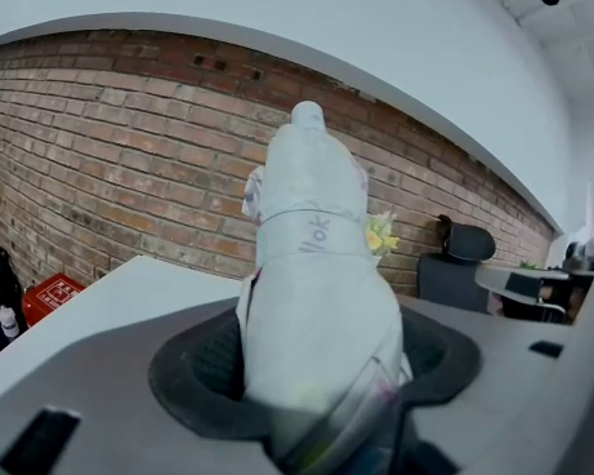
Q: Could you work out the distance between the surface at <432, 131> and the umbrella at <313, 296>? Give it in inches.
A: 34.0
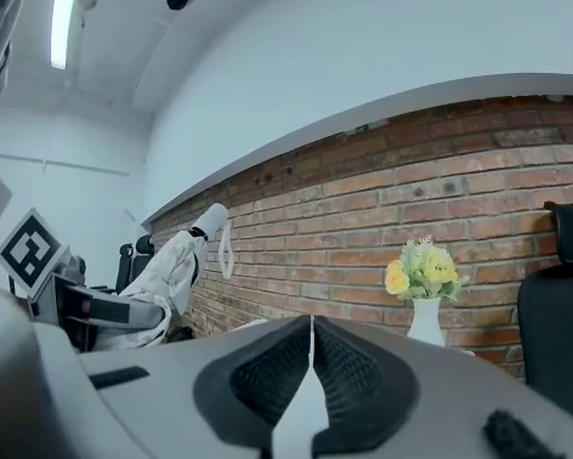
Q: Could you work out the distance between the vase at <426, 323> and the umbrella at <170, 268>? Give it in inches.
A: 18.1
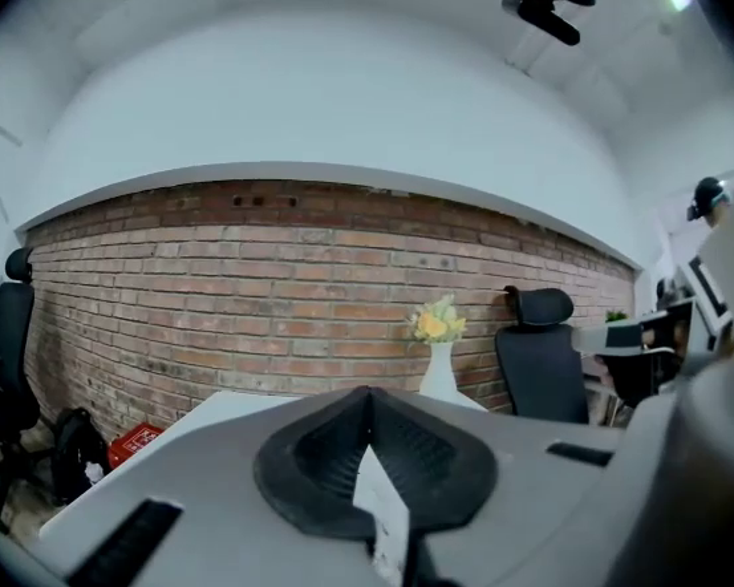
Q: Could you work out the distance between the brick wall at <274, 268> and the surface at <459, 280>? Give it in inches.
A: 25.2
